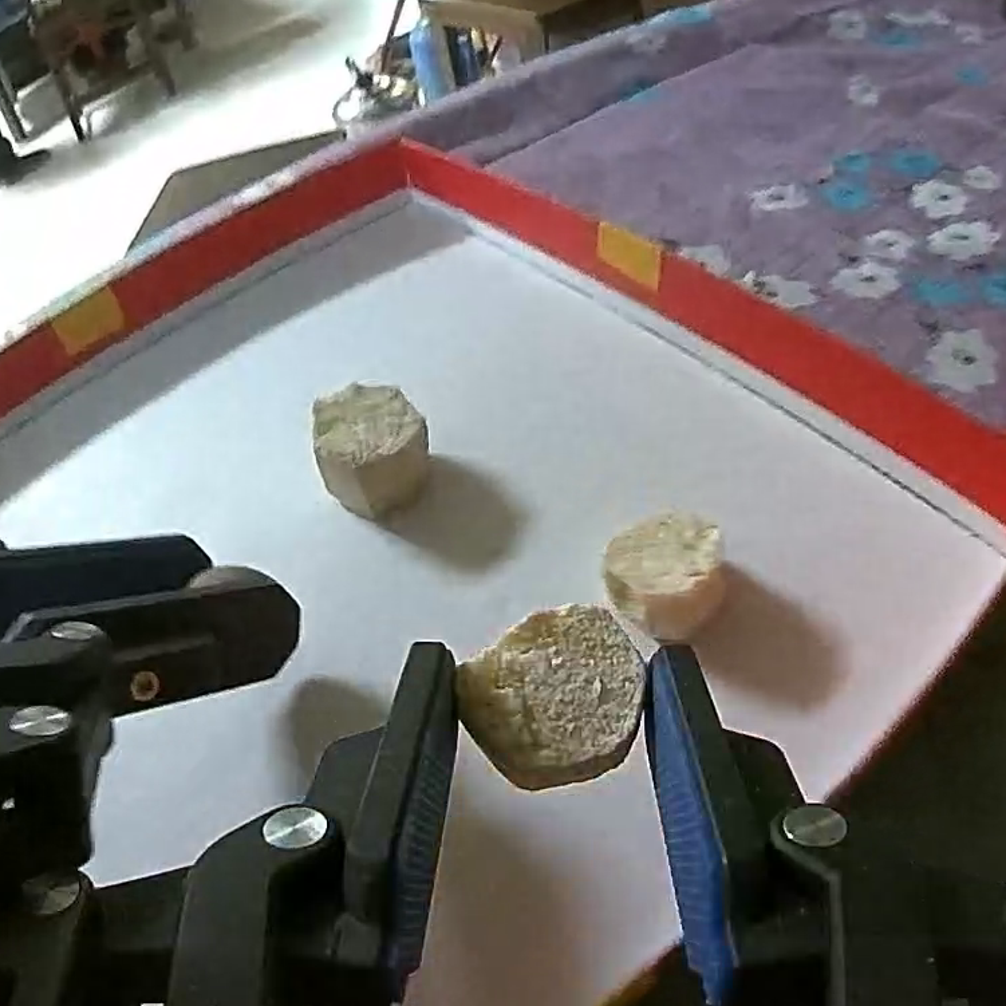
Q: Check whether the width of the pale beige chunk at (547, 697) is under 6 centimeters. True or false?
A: true
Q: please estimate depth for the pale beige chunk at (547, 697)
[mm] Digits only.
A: 118
